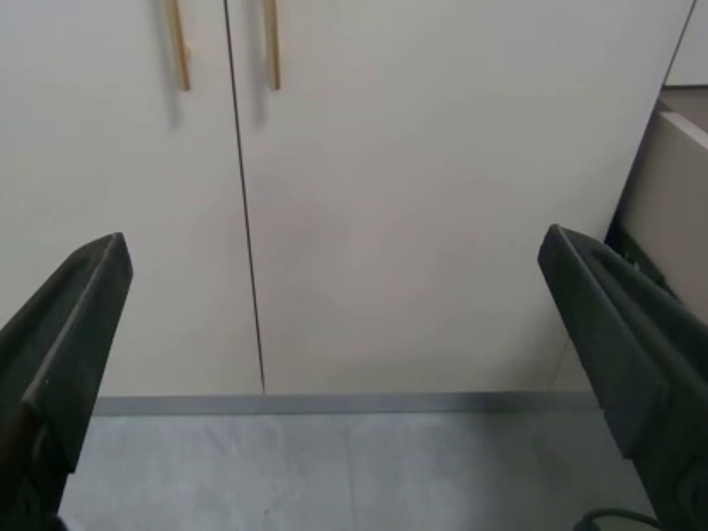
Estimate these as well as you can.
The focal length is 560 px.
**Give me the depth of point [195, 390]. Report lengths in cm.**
73.8 cm

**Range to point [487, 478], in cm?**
78.5 cm

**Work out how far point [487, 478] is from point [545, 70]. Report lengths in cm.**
53.9 cm

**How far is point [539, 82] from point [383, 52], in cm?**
15.0 cm

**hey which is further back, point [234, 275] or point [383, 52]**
Point [234, 275]

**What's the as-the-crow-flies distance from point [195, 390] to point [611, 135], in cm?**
57.8 cm

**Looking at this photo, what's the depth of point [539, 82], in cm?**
53.2 cm

